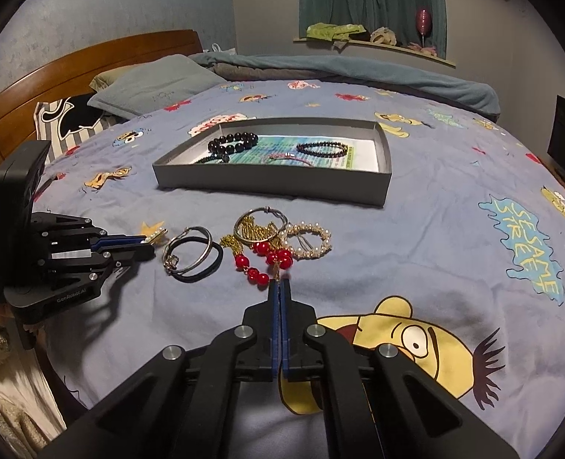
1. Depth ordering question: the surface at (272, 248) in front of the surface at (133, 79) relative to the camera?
yes
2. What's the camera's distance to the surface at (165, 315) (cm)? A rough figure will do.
14 centimeters
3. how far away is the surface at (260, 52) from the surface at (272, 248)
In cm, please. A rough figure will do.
258 centimeters
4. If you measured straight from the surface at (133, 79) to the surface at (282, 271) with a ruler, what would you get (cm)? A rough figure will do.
117 centimeters
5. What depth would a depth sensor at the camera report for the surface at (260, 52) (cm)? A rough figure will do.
189 centimeters
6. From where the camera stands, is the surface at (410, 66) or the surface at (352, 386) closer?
the surface at (352, 386)
